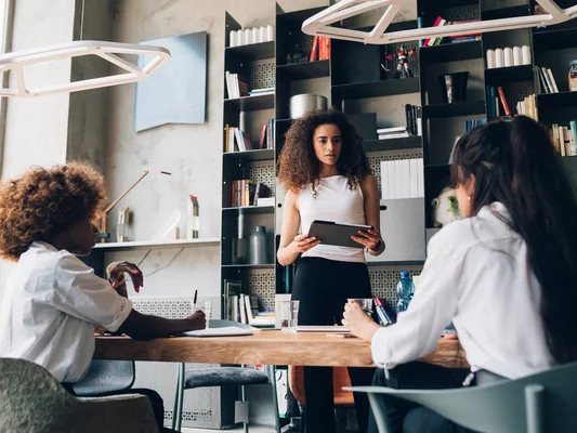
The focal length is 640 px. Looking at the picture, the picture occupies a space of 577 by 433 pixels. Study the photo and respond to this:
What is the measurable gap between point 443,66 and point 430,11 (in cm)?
40

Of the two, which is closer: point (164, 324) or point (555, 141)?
point (164, 324)

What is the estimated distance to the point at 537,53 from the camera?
4338 millimetres

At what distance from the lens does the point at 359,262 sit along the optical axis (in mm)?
2529

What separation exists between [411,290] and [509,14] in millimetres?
2028

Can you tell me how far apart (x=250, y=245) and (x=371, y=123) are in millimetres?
1262

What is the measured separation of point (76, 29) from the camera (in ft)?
17.0

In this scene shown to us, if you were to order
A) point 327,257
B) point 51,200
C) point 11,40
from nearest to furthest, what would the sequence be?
point 51,200
point 327,257
point 11,40

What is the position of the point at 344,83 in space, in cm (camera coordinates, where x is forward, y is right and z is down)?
(457, 40, -95)

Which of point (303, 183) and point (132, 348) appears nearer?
point (132, 348)

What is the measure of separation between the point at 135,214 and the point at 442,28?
11.3 ft

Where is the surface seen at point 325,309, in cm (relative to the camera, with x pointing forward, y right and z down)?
(239, 14, 35)

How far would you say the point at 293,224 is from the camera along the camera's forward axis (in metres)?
2.78

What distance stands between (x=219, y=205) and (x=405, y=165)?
1.51 metres

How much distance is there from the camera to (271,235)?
15.7 ft

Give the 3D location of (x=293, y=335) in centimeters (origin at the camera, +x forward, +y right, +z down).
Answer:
(175, 1, 32)

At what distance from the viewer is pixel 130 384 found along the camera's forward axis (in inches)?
103

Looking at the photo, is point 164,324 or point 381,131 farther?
point 381,131

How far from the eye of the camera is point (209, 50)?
526 cm

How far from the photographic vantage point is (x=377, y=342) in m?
1.29

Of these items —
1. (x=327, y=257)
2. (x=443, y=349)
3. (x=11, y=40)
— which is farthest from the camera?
(x=11, y=40)

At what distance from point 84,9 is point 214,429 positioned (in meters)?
3.50

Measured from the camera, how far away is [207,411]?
4313 mm
